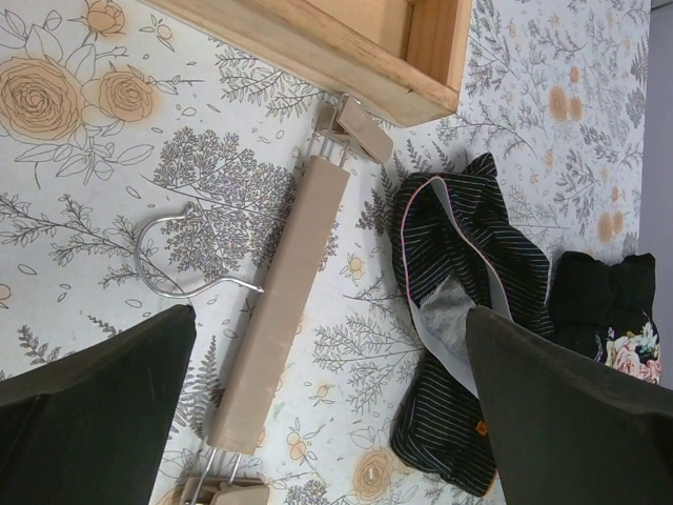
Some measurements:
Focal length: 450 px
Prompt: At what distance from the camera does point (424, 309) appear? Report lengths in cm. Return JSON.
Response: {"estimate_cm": 37.2}

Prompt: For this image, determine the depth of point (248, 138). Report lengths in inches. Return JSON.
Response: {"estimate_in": 11.2}

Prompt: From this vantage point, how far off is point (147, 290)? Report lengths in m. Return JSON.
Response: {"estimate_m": 0.249}

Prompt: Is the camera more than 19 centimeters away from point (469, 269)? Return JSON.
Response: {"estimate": true}

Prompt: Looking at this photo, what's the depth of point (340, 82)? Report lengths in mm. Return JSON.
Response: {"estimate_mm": 302}

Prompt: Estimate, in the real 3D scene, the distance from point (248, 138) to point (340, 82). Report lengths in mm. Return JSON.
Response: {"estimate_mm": 73}

